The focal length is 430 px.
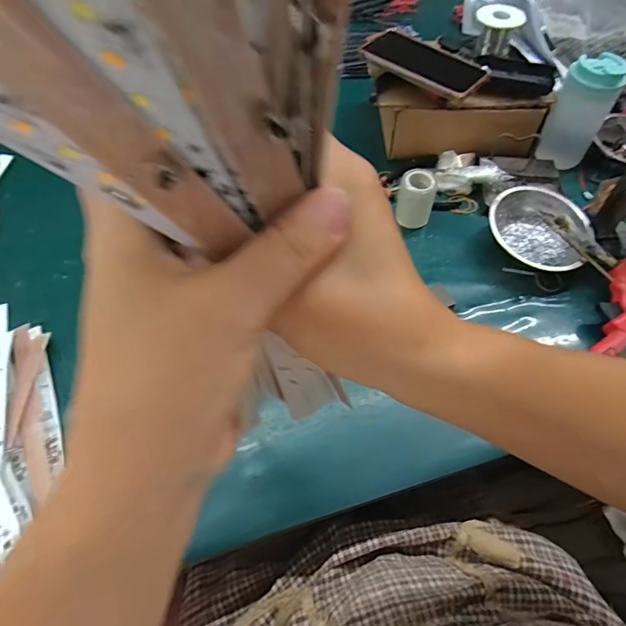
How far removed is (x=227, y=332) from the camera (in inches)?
5.24

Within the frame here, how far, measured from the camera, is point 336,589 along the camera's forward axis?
1.300ft

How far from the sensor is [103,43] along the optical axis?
0.09 m

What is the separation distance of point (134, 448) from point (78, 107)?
8.9cm

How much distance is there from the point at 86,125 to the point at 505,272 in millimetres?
519

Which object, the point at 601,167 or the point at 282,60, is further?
the point at 601,167

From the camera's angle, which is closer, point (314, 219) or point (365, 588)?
point (314, 219)

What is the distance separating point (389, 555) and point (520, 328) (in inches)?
11.07

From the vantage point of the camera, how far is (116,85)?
0.10m

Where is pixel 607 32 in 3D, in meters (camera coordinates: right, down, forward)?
(0.435, -0.414, 0.608)

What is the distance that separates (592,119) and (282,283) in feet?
2.13

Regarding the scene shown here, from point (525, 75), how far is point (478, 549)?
1.995 feet

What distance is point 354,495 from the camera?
420mm

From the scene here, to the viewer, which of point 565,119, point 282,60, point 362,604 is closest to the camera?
point 282,60

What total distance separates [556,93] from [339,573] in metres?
0.66

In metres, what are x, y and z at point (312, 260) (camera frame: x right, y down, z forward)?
(0.000, -0.017, 0.141)

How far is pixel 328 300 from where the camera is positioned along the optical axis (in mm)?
149

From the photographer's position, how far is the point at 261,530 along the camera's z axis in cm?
38.7

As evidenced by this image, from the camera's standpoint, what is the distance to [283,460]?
0.41m

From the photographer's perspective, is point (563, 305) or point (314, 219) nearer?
point (314, 219)

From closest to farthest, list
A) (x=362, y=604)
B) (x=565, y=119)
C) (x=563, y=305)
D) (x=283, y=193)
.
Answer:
(x=283, y=193) → (x=362, y=604) → (x=563, y=305) → (x=565, y=119)

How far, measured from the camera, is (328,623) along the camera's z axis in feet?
1.17

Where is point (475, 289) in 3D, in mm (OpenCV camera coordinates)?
(203, -29, 522)
